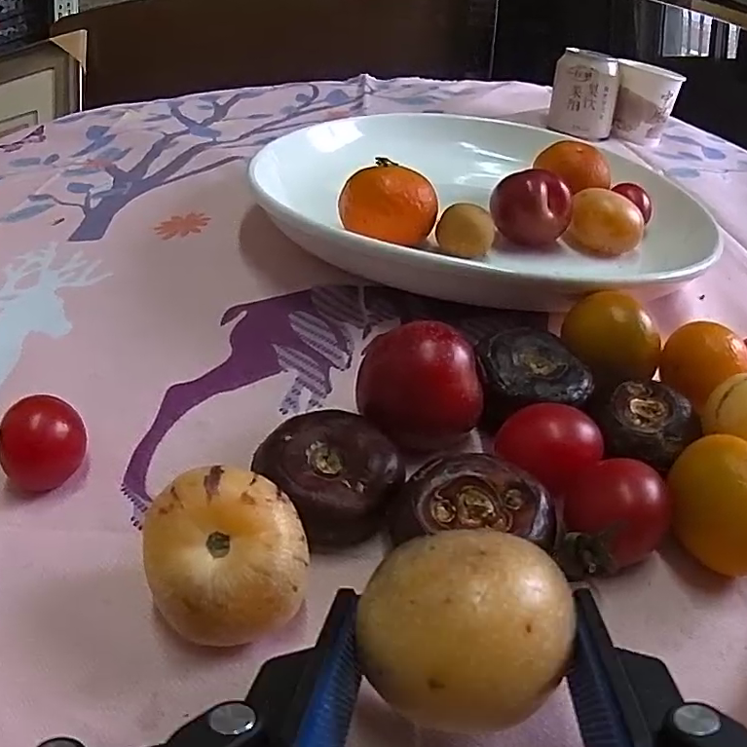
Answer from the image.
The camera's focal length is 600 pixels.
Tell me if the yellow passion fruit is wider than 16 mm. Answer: Yes
